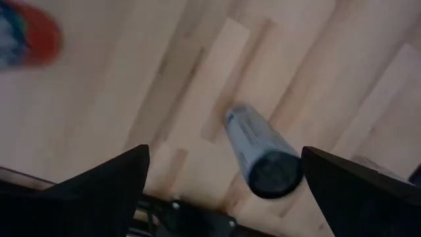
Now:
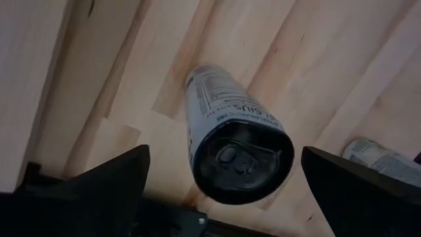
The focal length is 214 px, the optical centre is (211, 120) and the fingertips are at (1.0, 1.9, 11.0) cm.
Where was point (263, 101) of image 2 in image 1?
[280, 129]
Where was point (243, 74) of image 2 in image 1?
[265, 109]
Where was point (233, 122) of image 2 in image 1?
[272, 151]
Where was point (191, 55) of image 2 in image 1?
[229, 96]
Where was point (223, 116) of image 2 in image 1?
[265, 147]
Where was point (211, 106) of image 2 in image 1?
[257, 141]
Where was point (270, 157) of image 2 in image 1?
[291, 172]
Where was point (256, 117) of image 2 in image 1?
[284, 148]
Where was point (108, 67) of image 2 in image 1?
[170, 106]
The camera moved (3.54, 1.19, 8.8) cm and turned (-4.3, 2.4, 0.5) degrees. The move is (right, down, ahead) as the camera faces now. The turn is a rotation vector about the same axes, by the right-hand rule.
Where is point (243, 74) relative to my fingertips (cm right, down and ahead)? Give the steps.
Same point in image 1: (265, 109)
Lens distortion: small
With the camera's turn undone = (265, 109) rotated by (4.3, -2.4, -0.5) degrees = (256, 93)
Disparity in y = 93 - 74 = 19 px
Pixels from centre = 93 - 120 = -27 px
Depth = (focal length · move down - pixels from centre · move ahead) / disparity = (214 · 1.19 - (-27) · 8.8) / 19 = (254.66 - (-237.6)) / 19 = 492.26 / 19 = 25.9 cm
Right of the camera = (x - centre x) · depth / focal length = (243 - 211) · 25.9 / 214 = 3.9 cm
Down from the camera = (y - centre y) · depth / focal length = (74 - 120) · 25.9 / 214 = -5.6 cm
Offset = (right, down, depth) - fingertips = (3.9, -5.6, 25.9) - (1.0, 1.9, 11.0) = (2.9, -7.5, 14.9) cm
Between the fingers? no
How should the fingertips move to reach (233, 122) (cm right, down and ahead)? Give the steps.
Same point in image 1: (272, 151)
Lens distortion: small
With the camera's turn undone = (272, 151) rotated by (4.3, -2.4, -0.5) degrees = (262, 134)
Disparity in x = 262 - 233 = 29 px
Pixels from centre = 262 - 211 = 51 px
Depth = (focal length · move right - pixels from centre · move ahead) / disparity = (214 · 3.54 - 51 · 8.8) / 29 = (757.56 - 448.8) / 29 = 308.76 / 29 = 10.6 cm
Right of the camera = (x - centre x) · depth / focal length = (233 - 211) · 10.6 / 214 = 1.1 cm
Down from the camera = (y - centre y) · depth / focal length = (122 - 120) · 10.6 / 214 = 0.1 cm
Offset = (right, down, depth) - fingertips = (1.1, 0.1, 10.6) - (1.0, 1.9, 11.0) = (0.1, -1.8, -0.4) cm
Between the fingers? maybe
